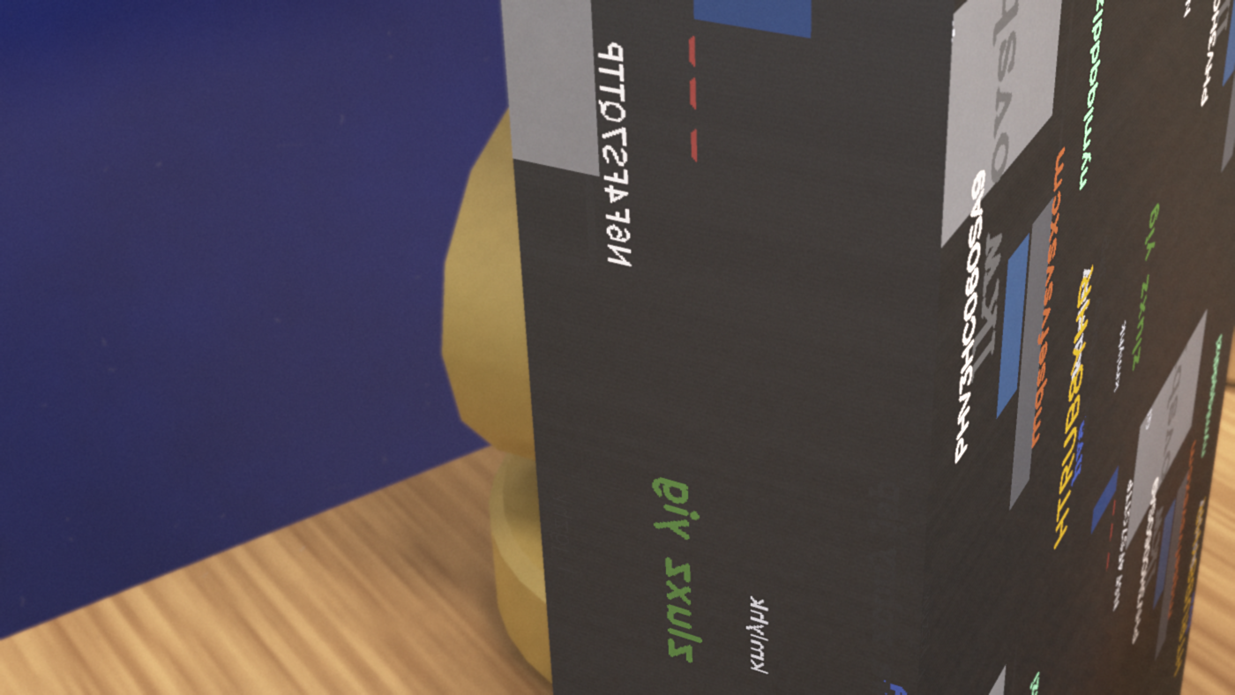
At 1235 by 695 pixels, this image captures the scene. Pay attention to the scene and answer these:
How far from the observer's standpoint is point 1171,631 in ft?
1.377

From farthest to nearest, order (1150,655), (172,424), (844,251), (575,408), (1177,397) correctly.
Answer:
(172,424) > (1150,655) > (1177,397) > (575,408) > (844,251)

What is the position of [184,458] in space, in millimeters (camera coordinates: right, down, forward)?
(-186, 48, 826)

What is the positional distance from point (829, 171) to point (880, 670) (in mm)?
69

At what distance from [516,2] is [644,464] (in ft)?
0.203

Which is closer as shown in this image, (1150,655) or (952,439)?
(952,439)

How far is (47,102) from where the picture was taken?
72.4 cm

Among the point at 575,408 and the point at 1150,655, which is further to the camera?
the point at 1150,655

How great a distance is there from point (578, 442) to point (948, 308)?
0.057 m

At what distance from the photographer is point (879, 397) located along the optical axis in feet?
0.731

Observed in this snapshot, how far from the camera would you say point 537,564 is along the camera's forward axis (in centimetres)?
50.2

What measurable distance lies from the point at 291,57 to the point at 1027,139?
0.582 metres

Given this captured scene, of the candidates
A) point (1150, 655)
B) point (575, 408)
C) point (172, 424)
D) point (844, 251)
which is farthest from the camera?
point (172, 424)

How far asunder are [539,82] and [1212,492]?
40.5cm

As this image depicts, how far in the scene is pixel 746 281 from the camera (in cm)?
22.4

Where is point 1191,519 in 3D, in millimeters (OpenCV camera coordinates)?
(122, 37, 409)

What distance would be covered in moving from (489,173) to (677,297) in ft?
0.831

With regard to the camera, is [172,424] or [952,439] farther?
[172,424]

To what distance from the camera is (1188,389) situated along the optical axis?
0.369 metres

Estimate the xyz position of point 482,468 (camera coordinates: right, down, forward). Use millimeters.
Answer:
(-42, 38, 602)

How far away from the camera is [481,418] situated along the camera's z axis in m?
0.499

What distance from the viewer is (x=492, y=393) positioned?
489 millimetres

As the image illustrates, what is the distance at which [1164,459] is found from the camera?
0.363 metres
